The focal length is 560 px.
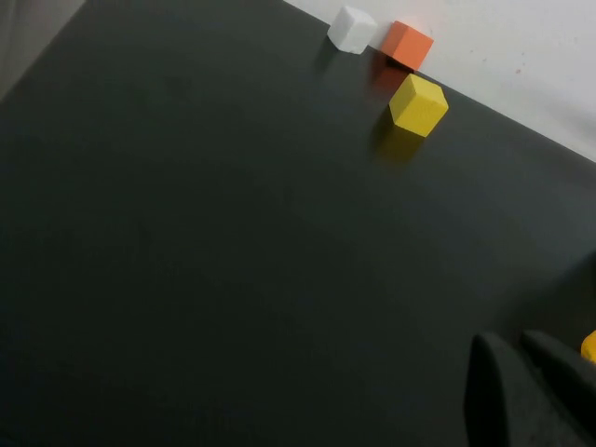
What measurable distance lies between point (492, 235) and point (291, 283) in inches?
8.45

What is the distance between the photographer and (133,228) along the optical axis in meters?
0.276

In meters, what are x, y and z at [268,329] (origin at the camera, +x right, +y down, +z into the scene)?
(-0.012, 0.048, 0.272)

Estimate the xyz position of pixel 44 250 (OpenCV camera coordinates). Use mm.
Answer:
(-108, 9, 244)

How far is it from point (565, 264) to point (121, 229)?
14.46 inches

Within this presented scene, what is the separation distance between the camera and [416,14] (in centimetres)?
60.4

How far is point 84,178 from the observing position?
11.18 inches

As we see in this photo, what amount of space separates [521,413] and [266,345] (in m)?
0.194

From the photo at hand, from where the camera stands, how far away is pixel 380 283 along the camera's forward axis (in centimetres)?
33.7

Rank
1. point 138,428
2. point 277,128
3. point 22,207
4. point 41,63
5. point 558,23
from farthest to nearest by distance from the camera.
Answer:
point 558,23 → point 277,128 → point 41,63 → point 22,207 → point 138,428

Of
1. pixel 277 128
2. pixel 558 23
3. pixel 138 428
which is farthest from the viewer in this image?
pixel 558 23

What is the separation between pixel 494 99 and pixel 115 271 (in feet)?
1.783

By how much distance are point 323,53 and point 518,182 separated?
0.223m

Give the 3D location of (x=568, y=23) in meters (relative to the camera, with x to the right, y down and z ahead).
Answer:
(0.290, -0.220, 0.599)

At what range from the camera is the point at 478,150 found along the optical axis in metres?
0.551

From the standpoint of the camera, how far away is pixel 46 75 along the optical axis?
325 mm

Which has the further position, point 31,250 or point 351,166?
point 351,166

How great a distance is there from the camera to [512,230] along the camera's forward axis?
0.467 meters

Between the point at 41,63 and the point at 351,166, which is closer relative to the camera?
the point at 41,63

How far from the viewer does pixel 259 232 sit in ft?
1.041

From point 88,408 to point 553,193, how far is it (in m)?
0.500

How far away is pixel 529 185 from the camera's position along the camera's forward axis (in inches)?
21.60

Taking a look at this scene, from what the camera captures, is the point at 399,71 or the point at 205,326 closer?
the point at 205,326
